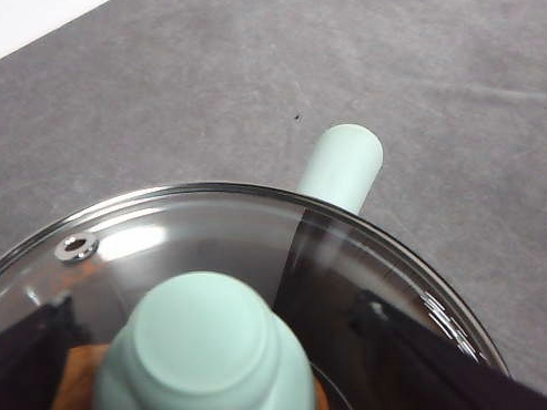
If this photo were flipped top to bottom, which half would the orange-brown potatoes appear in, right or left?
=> left
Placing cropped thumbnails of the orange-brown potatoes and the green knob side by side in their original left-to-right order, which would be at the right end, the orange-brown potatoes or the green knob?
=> the green knob
